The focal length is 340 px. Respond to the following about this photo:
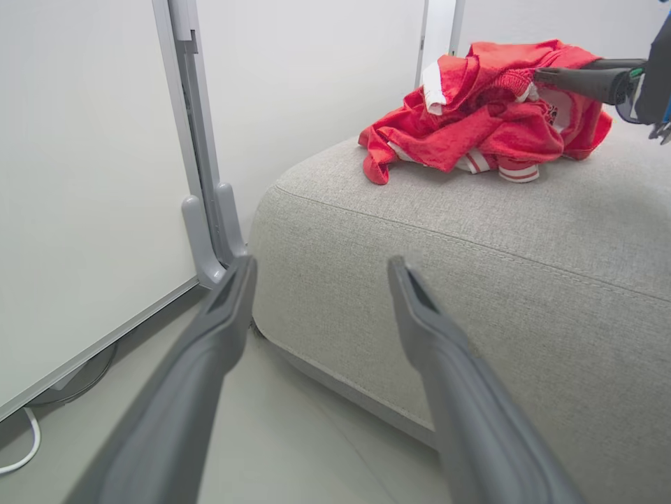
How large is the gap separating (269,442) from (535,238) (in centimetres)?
43.2

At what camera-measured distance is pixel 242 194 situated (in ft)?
2.37

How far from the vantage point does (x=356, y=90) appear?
1.00 meters

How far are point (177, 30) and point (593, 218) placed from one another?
599 mm

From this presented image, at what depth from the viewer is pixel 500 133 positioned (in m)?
0.32

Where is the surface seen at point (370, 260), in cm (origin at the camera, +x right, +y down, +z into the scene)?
(3.5, 0.8, 33.5)

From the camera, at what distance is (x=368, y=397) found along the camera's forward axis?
0.43m

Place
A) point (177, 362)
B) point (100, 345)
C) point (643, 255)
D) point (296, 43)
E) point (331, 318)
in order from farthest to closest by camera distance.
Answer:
1. point (296, 43)
2. point (100, 345)
3. point (331, 318)
4. point (643, 255)
5. point (177, 362)

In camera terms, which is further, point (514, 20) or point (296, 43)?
point (514, 20)

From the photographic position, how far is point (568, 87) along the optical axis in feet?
0.95

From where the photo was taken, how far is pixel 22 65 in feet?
1.16

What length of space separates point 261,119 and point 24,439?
665 millimetres

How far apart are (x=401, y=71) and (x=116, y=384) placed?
1269mm

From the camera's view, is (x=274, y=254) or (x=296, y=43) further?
(x=296, y=43)

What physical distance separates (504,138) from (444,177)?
2.57 inches

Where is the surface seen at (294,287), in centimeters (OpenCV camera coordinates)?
(-4.8, 4.2, 40.7)

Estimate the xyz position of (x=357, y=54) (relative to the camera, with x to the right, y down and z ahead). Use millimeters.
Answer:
(63, -563, 952)

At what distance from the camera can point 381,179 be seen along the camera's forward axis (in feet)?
1.18

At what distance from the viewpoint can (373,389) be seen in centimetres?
40.5

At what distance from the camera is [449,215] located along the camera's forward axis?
12.41 inches

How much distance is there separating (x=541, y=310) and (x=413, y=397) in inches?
6.71

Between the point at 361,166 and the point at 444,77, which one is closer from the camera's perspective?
the point at 444,77

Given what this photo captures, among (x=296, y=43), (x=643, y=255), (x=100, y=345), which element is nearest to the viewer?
(x=643, y=255)
